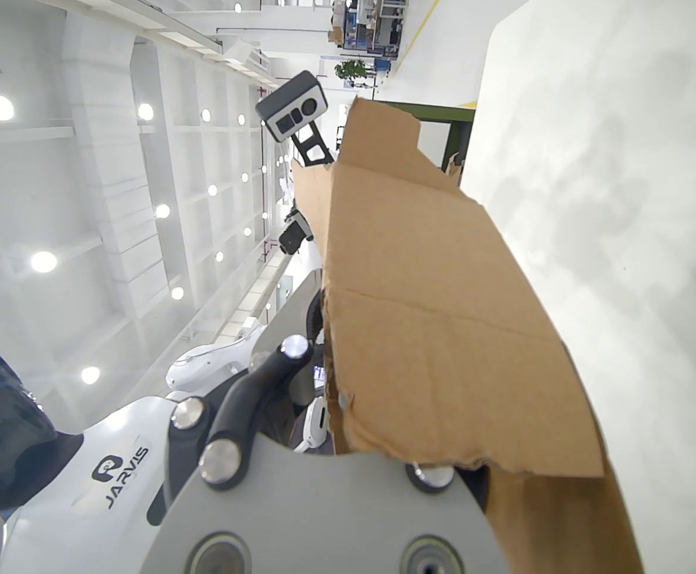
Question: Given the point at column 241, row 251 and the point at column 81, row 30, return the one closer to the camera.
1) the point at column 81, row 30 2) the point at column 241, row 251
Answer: 1

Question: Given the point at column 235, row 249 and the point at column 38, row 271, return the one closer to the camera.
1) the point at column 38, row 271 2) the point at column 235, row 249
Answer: 1

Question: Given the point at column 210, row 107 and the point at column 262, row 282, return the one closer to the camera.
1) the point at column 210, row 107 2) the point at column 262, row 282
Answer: 1

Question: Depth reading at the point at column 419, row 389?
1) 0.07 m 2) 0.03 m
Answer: 1

